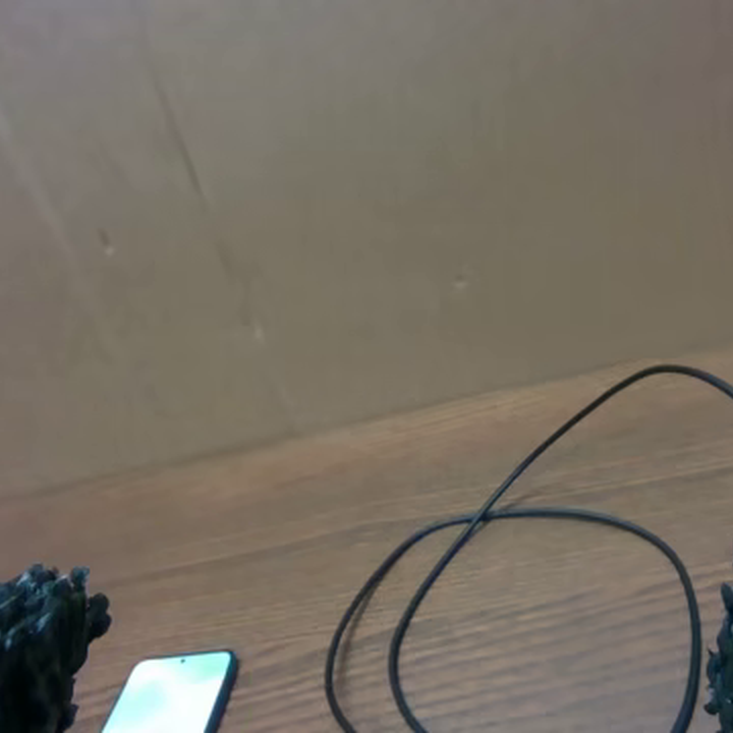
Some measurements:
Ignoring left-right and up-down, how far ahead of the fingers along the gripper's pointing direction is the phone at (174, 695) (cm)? Around 21.2 cm forward.
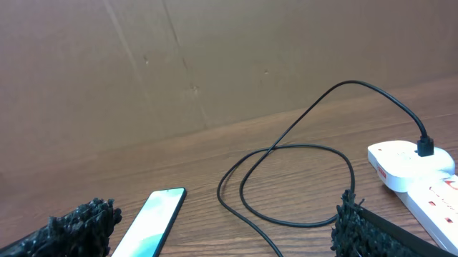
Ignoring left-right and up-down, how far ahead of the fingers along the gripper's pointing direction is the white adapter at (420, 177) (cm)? Around 14.0 cm forward.
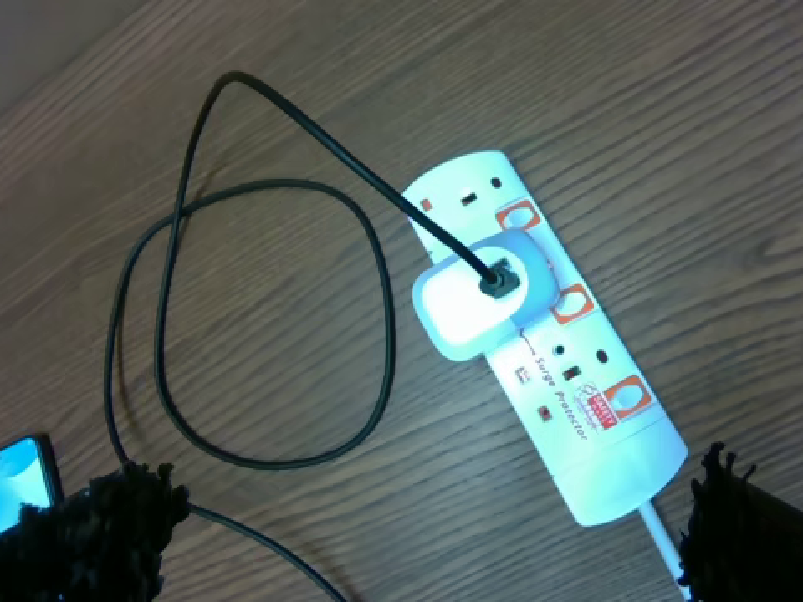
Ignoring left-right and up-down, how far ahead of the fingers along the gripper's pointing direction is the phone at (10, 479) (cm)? Around 22.2 cm forward.
